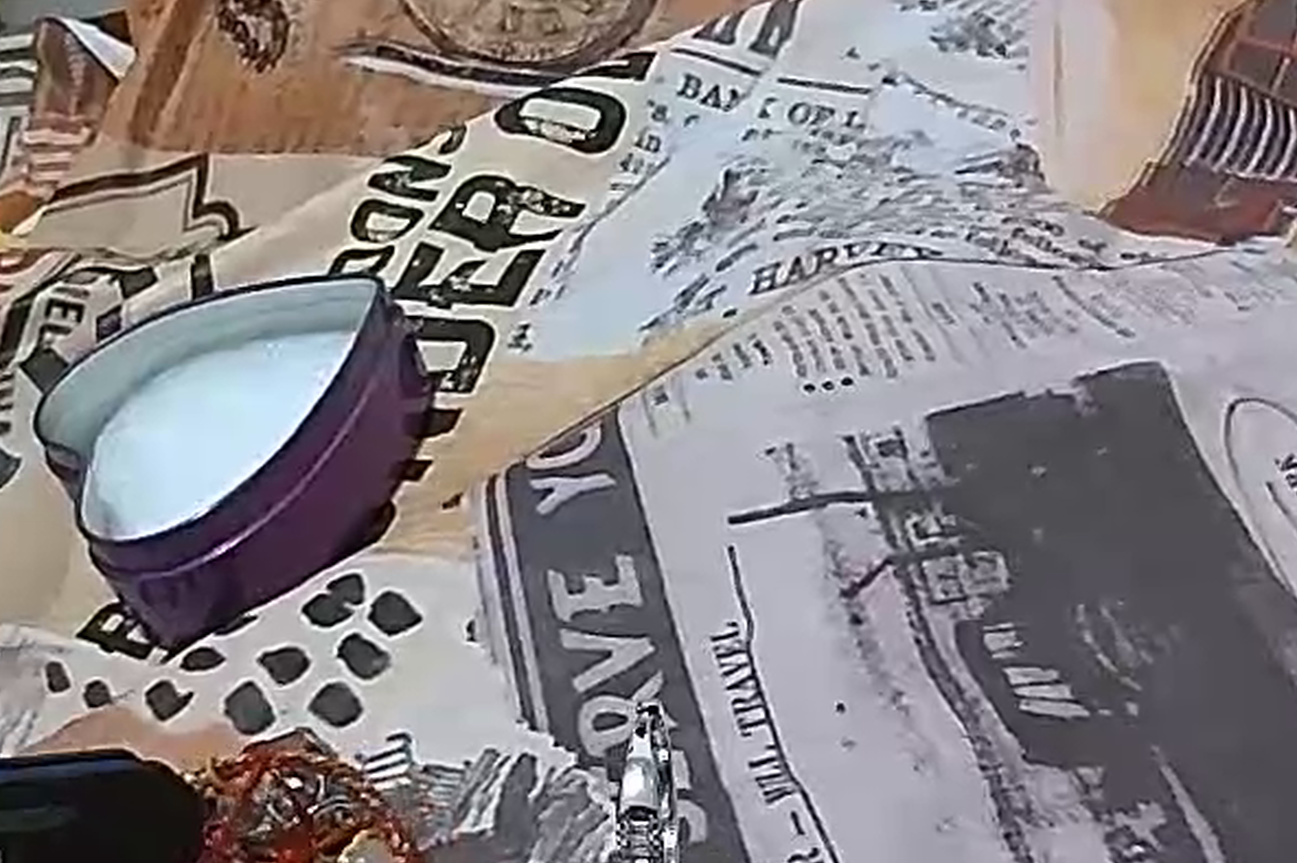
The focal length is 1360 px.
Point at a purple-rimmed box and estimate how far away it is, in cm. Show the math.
Location: (235, 443)
Edge pixels: (82, 525), (416, 351)
Span in pixels = sqrt((416 - 82)**2 + (525 - 351)**2) = 377 px
Actual span ~ 9.1 cm
Distance = focal length * actual span / span in pixels = 1360 * 9.1 / 377 = 32.8 cm
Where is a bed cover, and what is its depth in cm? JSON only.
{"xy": [1111, 303], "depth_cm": 28.5}
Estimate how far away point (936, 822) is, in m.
0.19
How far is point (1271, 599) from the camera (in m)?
0.22
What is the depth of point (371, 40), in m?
0.57
